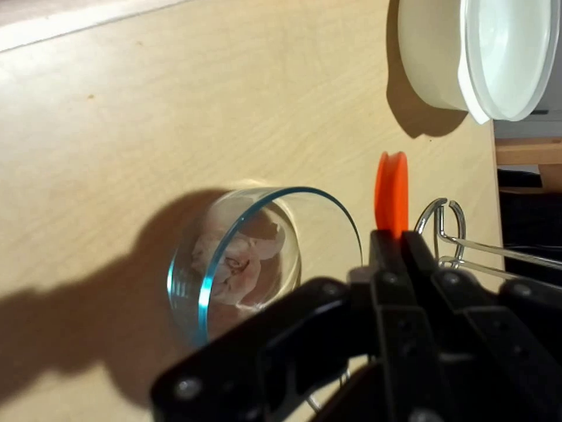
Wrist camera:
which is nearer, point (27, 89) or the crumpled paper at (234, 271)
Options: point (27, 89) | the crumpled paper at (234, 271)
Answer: point (27, 89)
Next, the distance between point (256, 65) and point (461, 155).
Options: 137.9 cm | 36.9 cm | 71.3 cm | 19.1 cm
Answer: 36.9 cm
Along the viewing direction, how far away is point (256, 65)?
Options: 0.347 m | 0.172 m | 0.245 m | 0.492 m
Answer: 0.347 m
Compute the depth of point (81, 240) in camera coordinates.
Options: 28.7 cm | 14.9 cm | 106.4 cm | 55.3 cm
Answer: 28.7 cm
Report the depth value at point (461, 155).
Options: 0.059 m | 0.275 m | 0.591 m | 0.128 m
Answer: 0.591 m
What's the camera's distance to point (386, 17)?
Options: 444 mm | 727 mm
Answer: 444 mm
